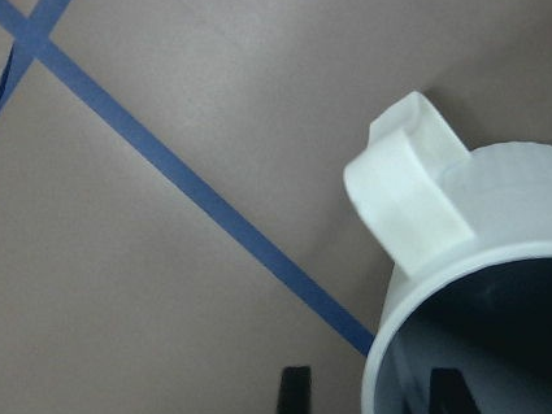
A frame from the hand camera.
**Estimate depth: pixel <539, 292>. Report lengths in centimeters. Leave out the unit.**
20.5

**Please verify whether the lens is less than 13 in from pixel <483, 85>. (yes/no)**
Yes

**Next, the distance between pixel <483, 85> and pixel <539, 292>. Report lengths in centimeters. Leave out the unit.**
7.5

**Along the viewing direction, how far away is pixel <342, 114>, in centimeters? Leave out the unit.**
20.8

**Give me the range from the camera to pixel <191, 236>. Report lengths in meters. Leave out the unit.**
0.241

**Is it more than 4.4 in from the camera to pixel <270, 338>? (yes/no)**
Yes

